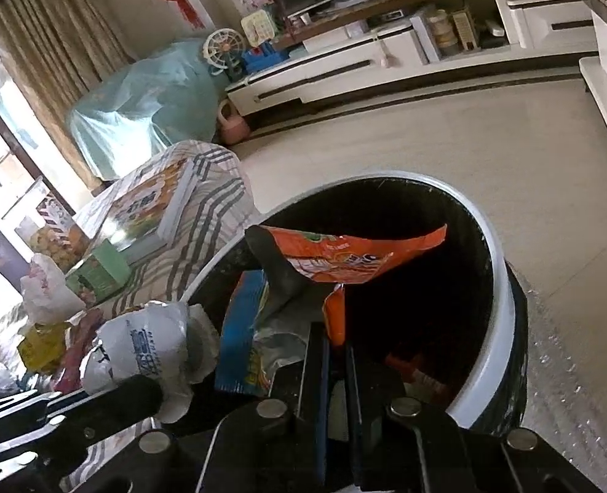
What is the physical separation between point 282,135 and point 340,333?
1.754m

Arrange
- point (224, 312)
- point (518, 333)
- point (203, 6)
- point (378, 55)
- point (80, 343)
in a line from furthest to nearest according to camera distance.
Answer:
point (203, 6), point (378, 55), point (80, 343), point (224, 312), point (518, 333)

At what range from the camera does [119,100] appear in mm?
1823

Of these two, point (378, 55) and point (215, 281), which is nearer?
point (215, 281)

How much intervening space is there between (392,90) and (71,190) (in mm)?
2094

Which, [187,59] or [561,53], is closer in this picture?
[561,53]

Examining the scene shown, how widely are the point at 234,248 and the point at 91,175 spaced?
235.0cm

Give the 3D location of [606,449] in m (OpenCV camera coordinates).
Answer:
(0.388, 0.272, 0.322)

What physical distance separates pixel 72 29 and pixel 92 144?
0.891 meters

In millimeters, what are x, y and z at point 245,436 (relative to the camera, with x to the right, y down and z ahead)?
(-12, 39, 70)

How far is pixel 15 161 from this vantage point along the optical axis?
6.175 ft

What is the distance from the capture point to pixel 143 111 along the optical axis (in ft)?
5.634

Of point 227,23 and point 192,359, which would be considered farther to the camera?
point 227,23

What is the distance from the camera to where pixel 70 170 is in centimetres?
210.8

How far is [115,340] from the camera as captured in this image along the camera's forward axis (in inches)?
5.64

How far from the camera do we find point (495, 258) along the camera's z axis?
126mm

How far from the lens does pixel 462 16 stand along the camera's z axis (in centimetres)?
114.9

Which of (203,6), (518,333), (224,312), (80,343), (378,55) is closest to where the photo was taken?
(518,333)

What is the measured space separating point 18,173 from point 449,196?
9.004 ft

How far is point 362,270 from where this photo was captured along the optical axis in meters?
0.135

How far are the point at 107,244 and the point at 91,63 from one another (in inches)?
95.87

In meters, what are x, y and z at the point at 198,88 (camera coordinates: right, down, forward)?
(-0.558, -0.821, 1.809)

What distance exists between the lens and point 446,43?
1242 millimetres
